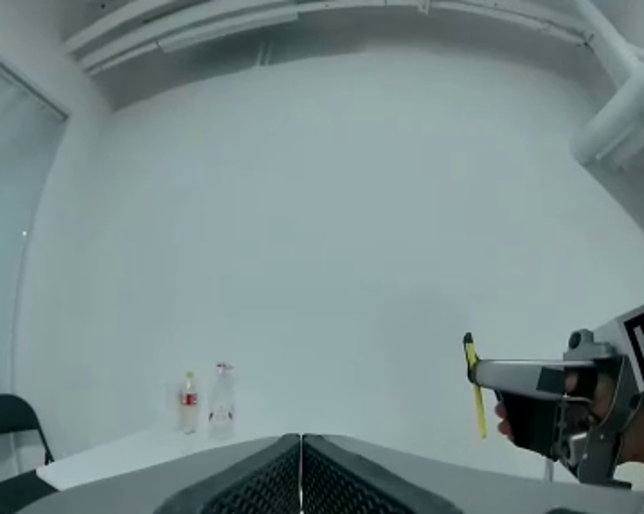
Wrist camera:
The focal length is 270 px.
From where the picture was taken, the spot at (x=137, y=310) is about 1.083 metres away.
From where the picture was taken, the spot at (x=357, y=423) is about 0.858 metres away.
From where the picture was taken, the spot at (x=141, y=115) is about 1.521 metres away.
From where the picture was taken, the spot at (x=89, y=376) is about 1.003 metres away.
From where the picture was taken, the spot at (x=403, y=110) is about 1.264 metres away.
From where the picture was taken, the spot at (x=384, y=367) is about 0.912 metres away.
